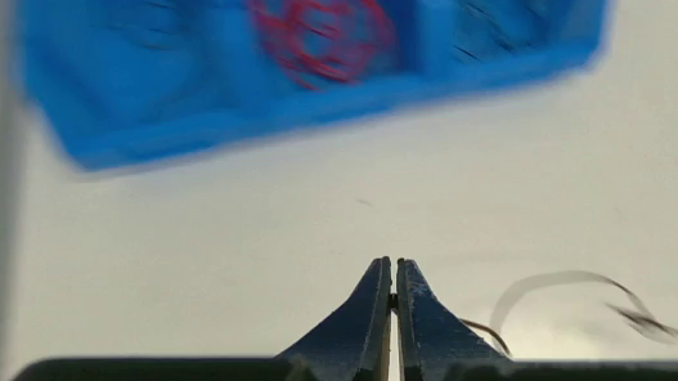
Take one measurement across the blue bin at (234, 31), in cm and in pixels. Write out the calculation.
True span ≈ 47.3 cm
Opposite edges: (18, 31), (601, 31)
Span in the image = 601 − 18 = 583 px
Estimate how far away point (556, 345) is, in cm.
41.2
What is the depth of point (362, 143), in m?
0.462
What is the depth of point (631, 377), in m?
0.032
